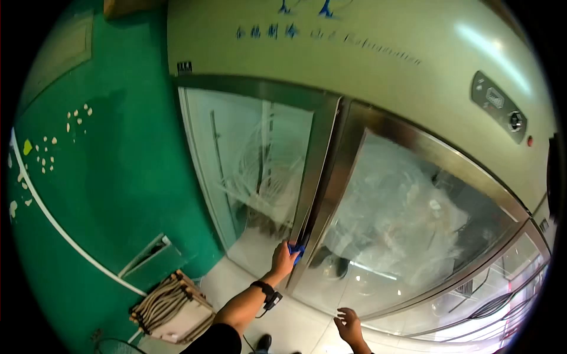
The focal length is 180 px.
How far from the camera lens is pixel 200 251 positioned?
1064mm

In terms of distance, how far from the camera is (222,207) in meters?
1.010

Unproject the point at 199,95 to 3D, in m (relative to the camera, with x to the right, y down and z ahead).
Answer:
(-0.325, -0.315, 0.585)

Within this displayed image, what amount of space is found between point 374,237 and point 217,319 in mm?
531

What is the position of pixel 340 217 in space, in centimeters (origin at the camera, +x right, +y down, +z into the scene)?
(17.6, 12.3, 54.7)

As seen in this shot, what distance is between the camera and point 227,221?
1114 mm

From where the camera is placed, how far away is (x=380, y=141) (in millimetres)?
471

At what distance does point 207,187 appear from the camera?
32.96 inches

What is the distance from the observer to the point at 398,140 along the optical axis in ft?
0.868

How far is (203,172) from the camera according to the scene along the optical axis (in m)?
0.782

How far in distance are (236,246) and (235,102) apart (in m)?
1.068

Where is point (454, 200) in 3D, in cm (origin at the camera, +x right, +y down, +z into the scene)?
(234.5, 31.0, 166.0)

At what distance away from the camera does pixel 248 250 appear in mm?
1342

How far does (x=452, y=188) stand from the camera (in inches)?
60.81
